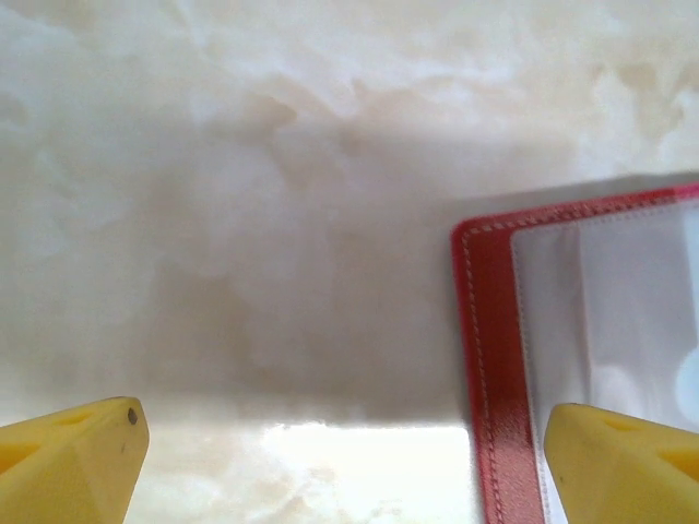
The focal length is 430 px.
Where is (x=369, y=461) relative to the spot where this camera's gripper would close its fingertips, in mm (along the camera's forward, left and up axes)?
(27, -7, -21)

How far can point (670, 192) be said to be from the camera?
0.377 ft

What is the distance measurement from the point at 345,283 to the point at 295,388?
0.105 feet

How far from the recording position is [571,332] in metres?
0.117

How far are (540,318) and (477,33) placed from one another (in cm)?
7.7

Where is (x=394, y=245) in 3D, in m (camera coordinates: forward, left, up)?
(0.115, -0.014, 0.005)

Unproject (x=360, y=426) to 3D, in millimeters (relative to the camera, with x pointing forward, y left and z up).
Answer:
(120, -5, -45)

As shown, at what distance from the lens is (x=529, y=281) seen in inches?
4.58

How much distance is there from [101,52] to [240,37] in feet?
0.117

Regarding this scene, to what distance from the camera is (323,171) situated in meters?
0.112

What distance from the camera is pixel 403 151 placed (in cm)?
11.2

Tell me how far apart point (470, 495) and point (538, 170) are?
0.305 ft

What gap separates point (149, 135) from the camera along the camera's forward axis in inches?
4.35

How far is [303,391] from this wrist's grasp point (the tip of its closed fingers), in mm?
27

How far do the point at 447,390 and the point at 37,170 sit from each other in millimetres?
124

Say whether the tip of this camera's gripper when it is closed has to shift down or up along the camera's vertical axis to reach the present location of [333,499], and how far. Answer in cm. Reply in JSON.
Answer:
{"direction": "down", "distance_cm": 3.2}

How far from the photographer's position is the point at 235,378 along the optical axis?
0.385 ft

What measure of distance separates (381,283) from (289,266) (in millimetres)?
25

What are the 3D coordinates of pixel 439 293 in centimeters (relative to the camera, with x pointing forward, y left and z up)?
(11.6, -2.6, -0.7)

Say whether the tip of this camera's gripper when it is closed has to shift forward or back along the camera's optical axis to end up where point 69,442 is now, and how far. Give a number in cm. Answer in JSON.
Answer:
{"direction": "back", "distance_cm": 2.4}

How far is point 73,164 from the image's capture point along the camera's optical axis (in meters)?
0.111

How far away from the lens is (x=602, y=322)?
11.7 cm
